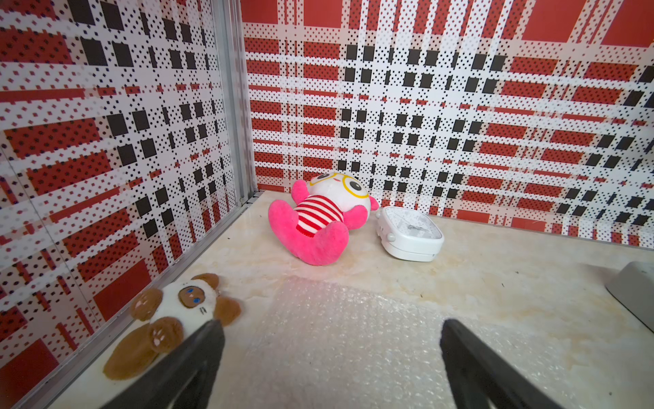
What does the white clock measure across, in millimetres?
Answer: Around 102 millimeters across.
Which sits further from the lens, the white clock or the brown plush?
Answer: The white clock is deeper.
